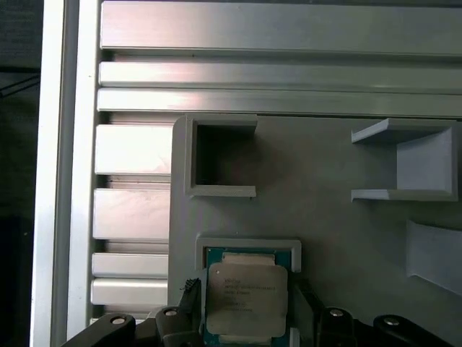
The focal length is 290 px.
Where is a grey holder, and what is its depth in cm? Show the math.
Location: (424, 144)
Edge pixels: (404, 119), (404, 199)
Span in pixels = 199 - 119 = 80 px
Real span ≈ 3.8 cm
Depth = focal length * real span / span in pixels = 290 * 3.8 / 80 = 13.8 cm
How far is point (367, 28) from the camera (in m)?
0.180
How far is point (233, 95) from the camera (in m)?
0.179
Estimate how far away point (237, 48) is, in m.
0.180
